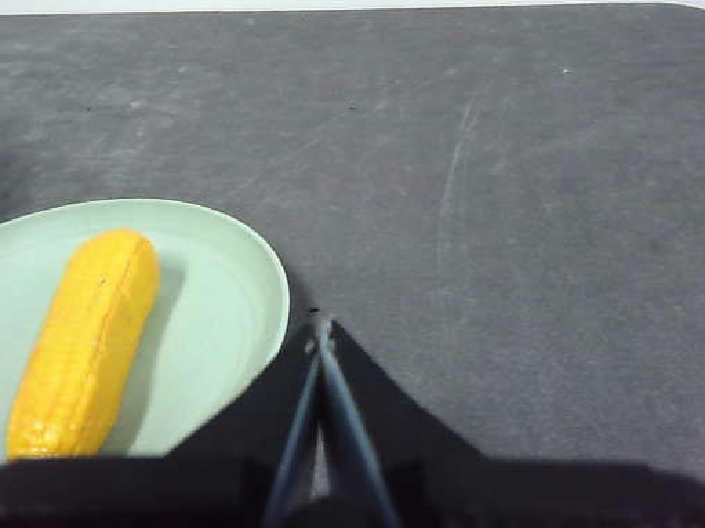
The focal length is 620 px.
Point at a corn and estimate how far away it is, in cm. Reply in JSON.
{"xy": [66, 404], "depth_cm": 22.6}
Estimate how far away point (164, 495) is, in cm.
5.3
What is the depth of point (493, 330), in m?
0.296
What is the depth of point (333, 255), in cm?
35.2
